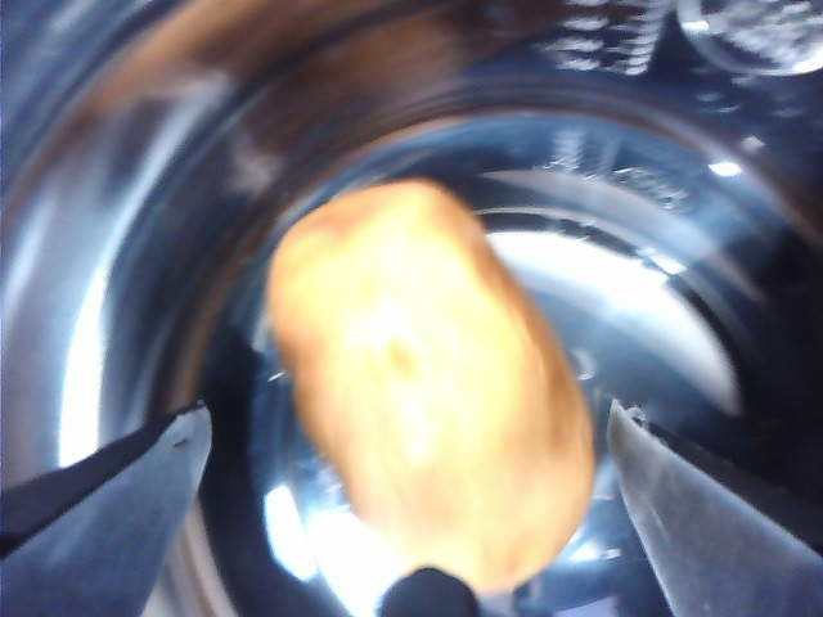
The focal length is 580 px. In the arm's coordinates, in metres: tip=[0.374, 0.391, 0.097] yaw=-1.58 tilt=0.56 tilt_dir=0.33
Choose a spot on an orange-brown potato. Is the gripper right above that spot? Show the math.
Orange-brown potato: at (425, 387)
Going straight down, the gripper lands at: (421, 418)
Gap right in the image ≈ 0.010 m
Gap up in the image ≈ 0.006 m
Image right, in the arm's axes = (cos(yaw), sin(yaw)) = (cos(-1.58), sin(-1.58)) = (-0.009, -1.000)
Image up, in the arm's axes = (-sin(yaw), cos(yaw)) = (1.000, -0.009)
Move = gap right × image right + gap up × image up = 0.010 × (-0.009, -1.000) + 0.006 × (1.000, -0.009) = (0.006, -0.010) m
Target = tip + move = (0.374, 0.391) + (0.006, -0.010) = (0.380, 0.381) m
Distance to move = √(0.006² + (-0.010)²) = 0.012 m
Lined up (within 0.02 m)? 0.012 < 0.02, so yes
